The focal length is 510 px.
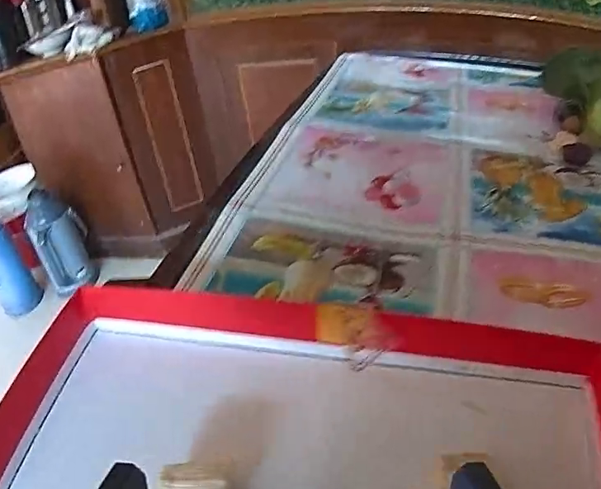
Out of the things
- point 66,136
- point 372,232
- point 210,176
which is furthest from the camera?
point 210,176

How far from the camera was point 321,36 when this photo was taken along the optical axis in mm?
1212

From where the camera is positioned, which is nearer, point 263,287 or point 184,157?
point 263,287

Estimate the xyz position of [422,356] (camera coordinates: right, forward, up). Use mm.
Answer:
(54, 214, -48)

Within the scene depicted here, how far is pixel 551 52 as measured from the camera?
1081mm

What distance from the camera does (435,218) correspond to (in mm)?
323

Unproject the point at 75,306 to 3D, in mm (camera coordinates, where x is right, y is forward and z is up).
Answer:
(-110, 231, -27)

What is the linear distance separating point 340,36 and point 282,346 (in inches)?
44.72

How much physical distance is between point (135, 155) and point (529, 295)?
1.309m

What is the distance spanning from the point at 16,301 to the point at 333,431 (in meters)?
1.533

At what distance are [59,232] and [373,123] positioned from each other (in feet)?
4.027

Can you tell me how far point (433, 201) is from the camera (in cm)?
33.9

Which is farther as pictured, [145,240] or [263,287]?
[145,240]

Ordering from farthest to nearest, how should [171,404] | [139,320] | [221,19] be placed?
[221,19]
[139,320]
[171,404]

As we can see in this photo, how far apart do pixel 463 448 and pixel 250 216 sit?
0.199m

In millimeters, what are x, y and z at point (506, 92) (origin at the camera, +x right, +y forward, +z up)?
(220, 505, 173)

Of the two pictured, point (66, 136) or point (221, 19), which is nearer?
point (221, 19)

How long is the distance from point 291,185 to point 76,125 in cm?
120.2

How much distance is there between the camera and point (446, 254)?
0.292 metres

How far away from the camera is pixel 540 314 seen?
0.806ft

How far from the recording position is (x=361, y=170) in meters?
0.378

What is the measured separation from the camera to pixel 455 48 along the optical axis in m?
1.148

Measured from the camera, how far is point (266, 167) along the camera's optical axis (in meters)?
0.380
